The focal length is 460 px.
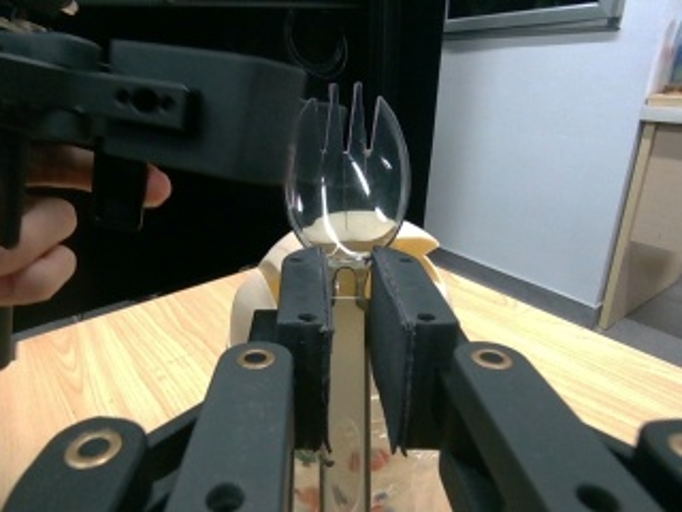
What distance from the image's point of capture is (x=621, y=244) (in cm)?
147.9

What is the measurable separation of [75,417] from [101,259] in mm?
1043

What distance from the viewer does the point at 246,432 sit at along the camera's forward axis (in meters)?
0.052

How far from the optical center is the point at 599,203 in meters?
1.481

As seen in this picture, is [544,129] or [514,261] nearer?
[544,129]

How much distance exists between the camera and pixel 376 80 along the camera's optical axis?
1.670 metres

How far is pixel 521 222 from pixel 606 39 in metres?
0.621

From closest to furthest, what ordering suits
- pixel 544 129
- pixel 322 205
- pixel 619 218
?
pixel 322 205, pixel 619 218, pixel 544 129

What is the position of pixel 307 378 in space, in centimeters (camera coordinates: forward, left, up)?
(7.2, 0.5, -1.9)

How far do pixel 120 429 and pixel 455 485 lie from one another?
4.6 cm

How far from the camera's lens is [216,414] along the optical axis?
54 millimetres

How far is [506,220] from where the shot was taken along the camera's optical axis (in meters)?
1.764

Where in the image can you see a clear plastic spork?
(348,169)

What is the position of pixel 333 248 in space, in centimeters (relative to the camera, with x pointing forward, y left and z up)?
(9.4, 0.2, 0.2)

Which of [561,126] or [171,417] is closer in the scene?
[171,417]

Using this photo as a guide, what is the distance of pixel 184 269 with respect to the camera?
1.489m

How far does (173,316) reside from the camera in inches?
21.58
